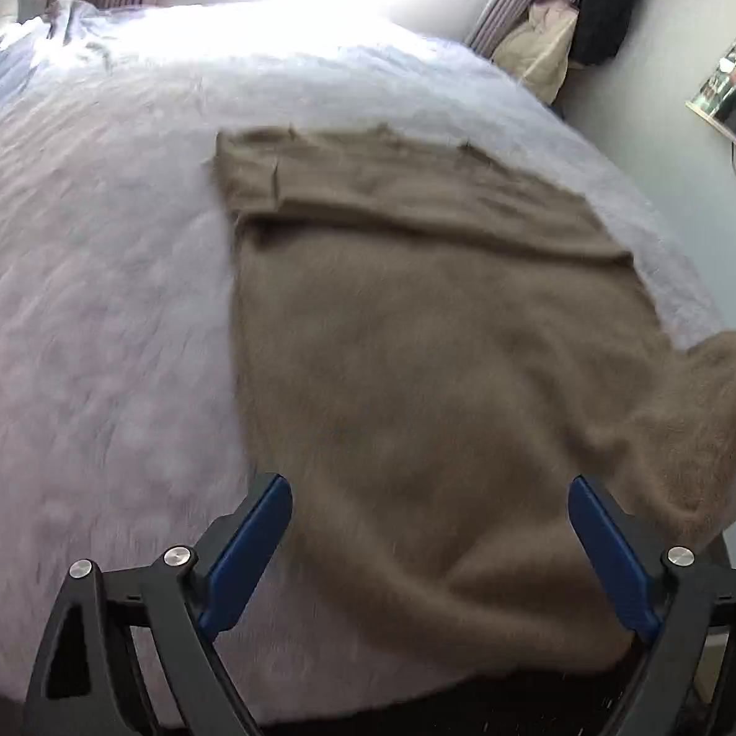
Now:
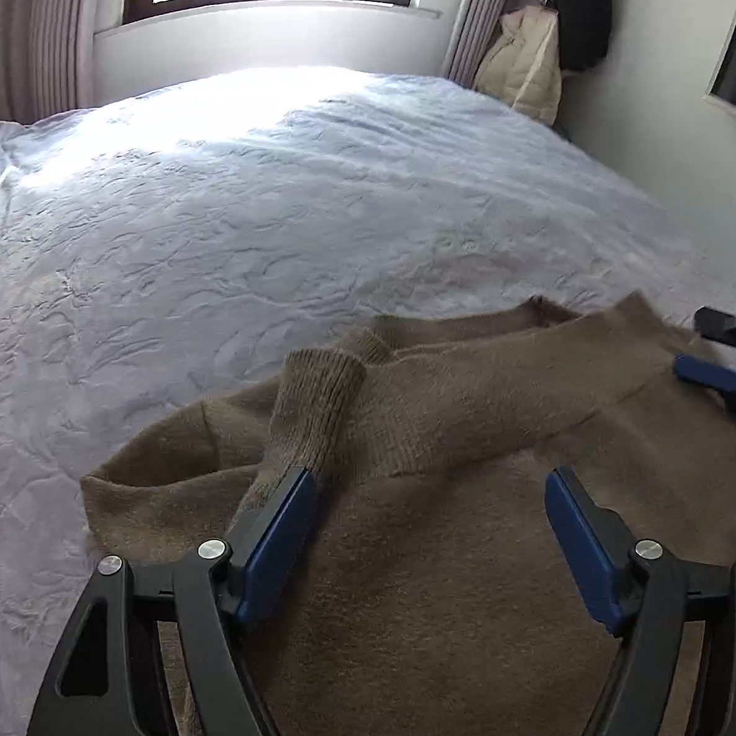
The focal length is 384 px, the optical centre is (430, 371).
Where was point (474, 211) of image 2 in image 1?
[445, 108]
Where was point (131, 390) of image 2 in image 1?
[244, 125]
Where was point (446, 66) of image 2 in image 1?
[470, 36]
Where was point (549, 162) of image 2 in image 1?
[516, 108]
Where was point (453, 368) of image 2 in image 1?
[410, 145]
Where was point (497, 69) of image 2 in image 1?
[515, 49]
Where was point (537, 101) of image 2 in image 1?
[541, 82]
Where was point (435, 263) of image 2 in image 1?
[414, 120]
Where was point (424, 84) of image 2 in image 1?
[445, 46]
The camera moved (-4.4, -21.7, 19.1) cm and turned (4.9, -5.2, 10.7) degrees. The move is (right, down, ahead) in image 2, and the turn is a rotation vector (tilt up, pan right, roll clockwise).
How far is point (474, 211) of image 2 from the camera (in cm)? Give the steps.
Match in image 1: (445, 108)
Lens distortion: too large to triangulate
Depth by eye: about 34.3 cm
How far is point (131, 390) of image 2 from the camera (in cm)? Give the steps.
Match in image 1: (244, 125)
Lens distortion: too large to triangulate
Depth by eye: about 17.7 cm
